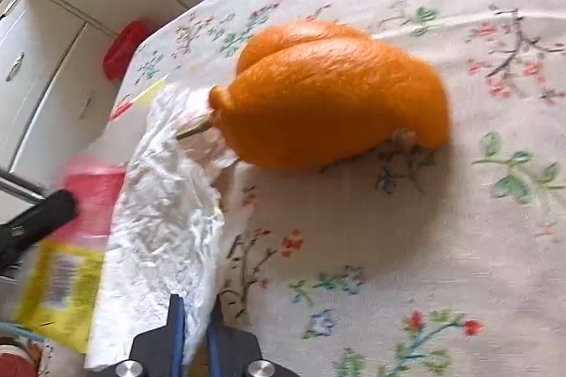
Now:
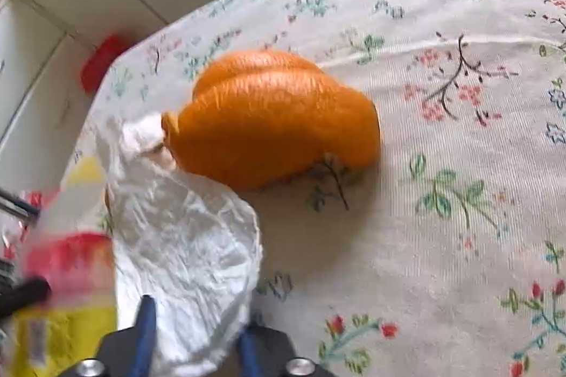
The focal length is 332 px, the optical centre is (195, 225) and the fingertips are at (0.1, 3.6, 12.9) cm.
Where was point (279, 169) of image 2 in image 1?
[345, 147]
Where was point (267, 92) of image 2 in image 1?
[333, 61]
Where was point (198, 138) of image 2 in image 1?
[254, 113]
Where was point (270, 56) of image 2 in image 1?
[322, 26]
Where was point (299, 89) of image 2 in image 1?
[368, 57]
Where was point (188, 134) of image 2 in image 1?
[242, 108]
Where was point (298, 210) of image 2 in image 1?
[366, 194]
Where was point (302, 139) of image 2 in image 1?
[375, 113]
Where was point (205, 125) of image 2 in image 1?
[261, 98]
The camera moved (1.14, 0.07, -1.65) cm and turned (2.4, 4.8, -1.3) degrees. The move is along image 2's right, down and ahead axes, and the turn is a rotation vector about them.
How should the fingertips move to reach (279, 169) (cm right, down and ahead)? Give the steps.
In image 1: (345, 147)
Lens distortion: too large to triangulate
Depth ≈ 12.9 cm
Right of the camera = (x − centre x) × depth ÷ focal length = (279 − 195) × 12.9 ÷ 332 = 3.3 cm
Down from the camera = (y − centre y) × depth ÷ focal length = (169 − 225) × 12.9 ÷ 332 = -2.2 cm
From the fingertips = (right, down, depth) − fingertips = (3.3, -2.2, 12.9) − (0.1, 3.6, 12.9) = (3.2, -5.8, 0.0) cm
Between the fingers? no
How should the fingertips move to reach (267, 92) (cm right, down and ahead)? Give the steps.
In image 1: (333, 61)
Lens distortion: too large to triangulate
Depth ≈ 11.6 cm
Right of the camera ≈ 2.7 cm
Down from the camera ≈ -5.0 cm
From the fingertips = (right, down, depth) − fingertips = (2.7, -5.0, 11.6) − (0.1, 3.6, 12.9) = (2.6, -8.6, -1.3) cm
Between the fingers? no
